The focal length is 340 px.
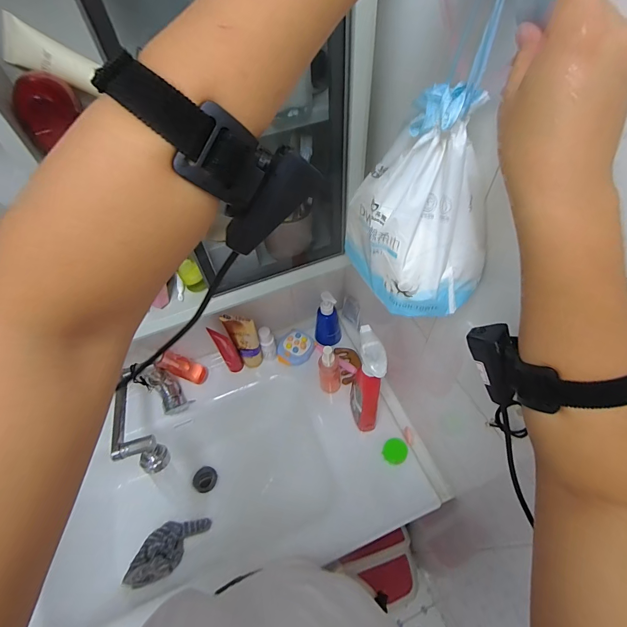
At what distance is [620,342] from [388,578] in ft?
3.99

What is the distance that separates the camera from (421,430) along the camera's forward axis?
0.75 meters

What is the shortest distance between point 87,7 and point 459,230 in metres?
0.37

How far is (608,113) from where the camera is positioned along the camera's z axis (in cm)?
18.3

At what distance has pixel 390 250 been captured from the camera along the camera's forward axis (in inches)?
13.75

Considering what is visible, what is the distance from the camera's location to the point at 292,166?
0.20 meters

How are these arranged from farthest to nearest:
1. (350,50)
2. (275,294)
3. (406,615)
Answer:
(406,615), (275,294), (350,50)

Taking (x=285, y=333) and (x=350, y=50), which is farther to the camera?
(x=285, y=333)

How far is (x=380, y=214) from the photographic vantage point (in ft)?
1.10

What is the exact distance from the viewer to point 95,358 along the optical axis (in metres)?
0.17

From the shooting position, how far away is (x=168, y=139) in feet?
0.51

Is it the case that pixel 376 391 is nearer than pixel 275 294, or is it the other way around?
pixel 376 391

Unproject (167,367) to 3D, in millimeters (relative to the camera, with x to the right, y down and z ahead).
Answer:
(-326, 121, 762)

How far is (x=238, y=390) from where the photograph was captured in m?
0.84

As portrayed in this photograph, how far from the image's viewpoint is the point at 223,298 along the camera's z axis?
0.58 metres

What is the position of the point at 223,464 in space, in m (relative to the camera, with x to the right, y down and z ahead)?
(-0.213, 0.359, 0.814)

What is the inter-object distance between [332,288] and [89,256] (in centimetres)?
73.4

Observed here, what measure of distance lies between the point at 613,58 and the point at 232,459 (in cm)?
86.8

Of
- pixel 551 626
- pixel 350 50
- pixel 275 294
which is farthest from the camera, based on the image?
pixel 275 294

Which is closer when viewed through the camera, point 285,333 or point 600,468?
point 600,468

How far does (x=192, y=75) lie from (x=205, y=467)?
0.86 meters

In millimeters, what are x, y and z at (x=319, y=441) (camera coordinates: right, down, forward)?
(14, 292, 782)

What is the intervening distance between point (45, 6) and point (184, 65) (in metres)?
0.40
